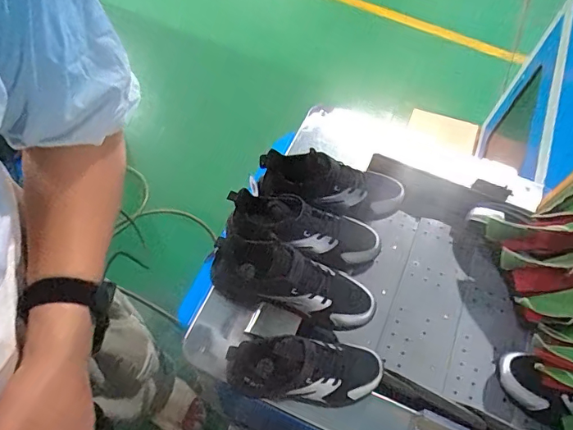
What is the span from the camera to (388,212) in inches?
34.45

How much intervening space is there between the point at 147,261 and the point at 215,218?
68.7 centimetres

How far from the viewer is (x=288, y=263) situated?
730 millimetres

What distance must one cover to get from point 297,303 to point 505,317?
39.8 centimetres

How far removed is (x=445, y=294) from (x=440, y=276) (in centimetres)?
3.5

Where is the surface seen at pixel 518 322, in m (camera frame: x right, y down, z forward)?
(0.414, 0.191, 0.820)

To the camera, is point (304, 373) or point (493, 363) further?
point (493, 363)

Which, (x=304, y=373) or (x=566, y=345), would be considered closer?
(x=304, y=373)

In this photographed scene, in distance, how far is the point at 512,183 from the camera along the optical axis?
39.73 inches

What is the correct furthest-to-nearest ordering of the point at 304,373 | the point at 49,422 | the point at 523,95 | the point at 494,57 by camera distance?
the point at 494,57, the point at 523,95, the point at 304,373, the point at 49,422

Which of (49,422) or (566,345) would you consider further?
(566,345)

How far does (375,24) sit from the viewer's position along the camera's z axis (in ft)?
6.11

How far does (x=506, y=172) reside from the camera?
101.8cm

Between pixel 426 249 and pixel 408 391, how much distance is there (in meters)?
0.30

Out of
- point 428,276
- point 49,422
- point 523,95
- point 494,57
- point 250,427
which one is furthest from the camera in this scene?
point 494,57

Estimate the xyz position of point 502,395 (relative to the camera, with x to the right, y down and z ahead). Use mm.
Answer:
(366, 307, 781)

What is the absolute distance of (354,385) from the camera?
0.69 m

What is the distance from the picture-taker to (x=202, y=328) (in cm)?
79.2

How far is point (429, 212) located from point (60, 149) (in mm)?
753

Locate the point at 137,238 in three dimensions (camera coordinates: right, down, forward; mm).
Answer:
(-515, 81, 1588)

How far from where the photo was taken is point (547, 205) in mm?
841

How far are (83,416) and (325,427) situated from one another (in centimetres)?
45.3

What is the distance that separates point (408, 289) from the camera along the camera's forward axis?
0.89 m
